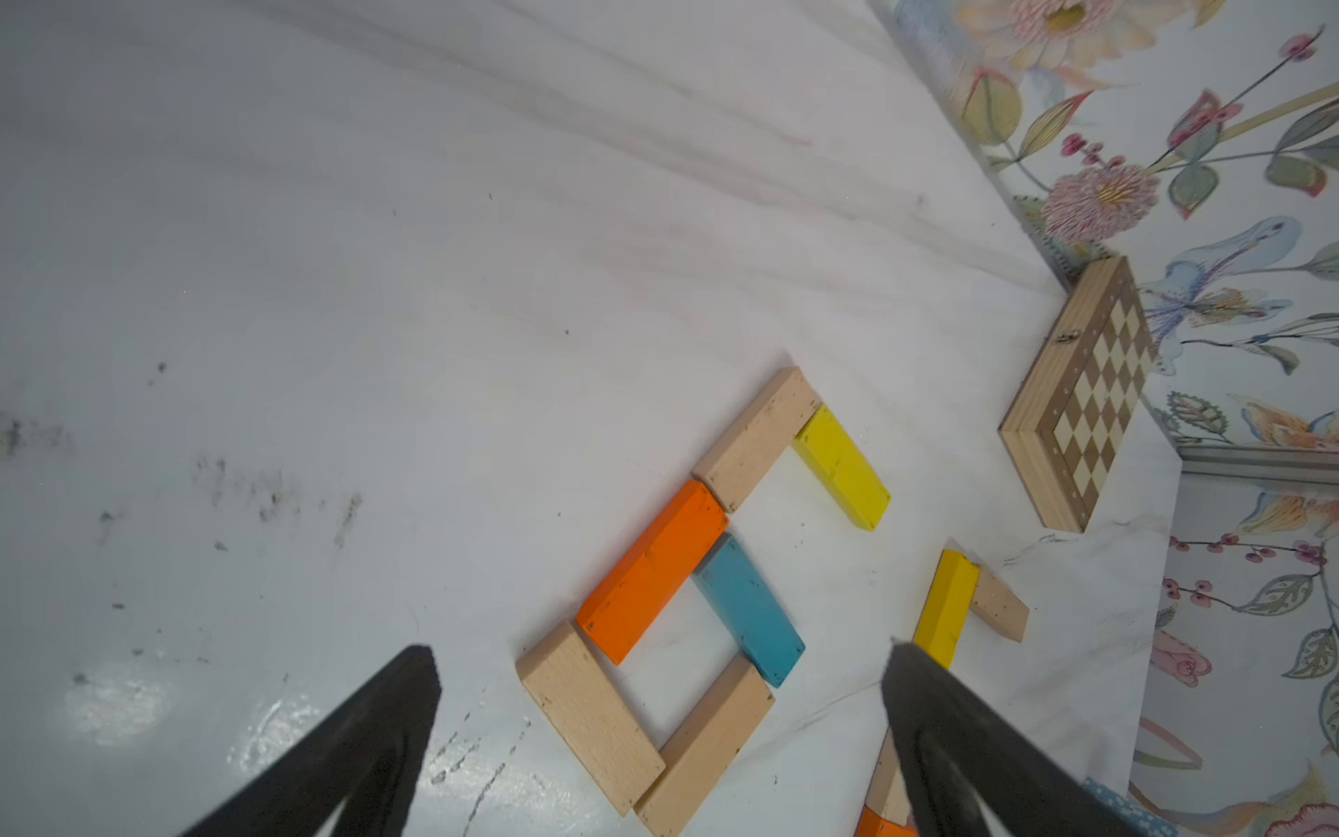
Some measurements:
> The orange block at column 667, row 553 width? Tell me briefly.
Just about 3.2cm.
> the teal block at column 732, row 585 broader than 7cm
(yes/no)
no
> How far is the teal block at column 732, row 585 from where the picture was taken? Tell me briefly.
About 25.4cm.
